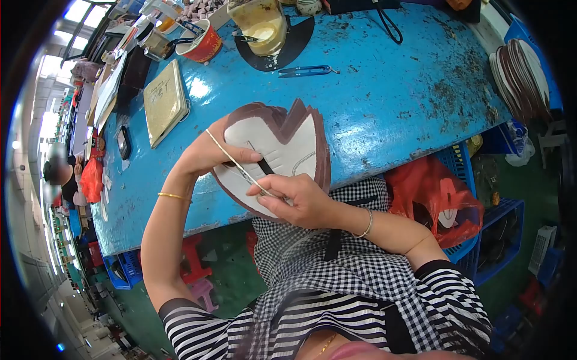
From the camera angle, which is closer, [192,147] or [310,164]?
[192,147]

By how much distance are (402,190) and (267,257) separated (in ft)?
1.331

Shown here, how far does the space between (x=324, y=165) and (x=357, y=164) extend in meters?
0.060

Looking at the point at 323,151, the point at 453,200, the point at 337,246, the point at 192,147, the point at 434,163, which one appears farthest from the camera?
the point at 434,163

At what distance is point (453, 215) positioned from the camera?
0.464m

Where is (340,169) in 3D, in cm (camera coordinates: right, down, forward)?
(8.8, -2.7, 32.0)

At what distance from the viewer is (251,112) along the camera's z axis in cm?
22.5

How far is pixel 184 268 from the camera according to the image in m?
1.457

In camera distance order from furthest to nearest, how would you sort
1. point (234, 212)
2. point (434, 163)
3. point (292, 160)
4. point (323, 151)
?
point (434, 163), point (234, 212), point (323, 151), point (292, 160)

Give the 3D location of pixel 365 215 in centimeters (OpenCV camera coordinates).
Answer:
(11.9, 4.9, 27.6)

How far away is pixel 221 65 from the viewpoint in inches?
14.73

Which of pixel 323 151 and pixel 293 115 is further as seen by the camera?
pixel 323 151

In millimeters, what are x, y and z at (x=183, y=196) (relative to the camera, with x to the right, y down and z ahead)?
(-164, 19, 249)

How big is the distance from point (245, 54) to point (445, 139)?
0.479 m

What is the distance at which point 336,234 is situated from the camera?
36.4cm

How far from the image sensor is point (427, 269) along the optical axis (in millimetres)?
201

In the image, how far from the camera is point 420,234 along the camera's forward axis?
27.5 centimetres

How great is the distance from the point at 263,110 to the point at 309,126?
0.231 ft

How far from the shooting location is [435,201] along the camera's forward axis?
40.0 centimetres

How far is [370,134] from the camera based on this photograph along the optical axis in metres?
0.303

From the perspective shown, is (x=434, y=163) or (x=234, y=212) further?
(x=434, y=163)

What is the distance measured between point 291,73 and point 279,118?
14.4 centimetres

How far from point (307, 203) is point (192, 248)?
137.7 centimetres
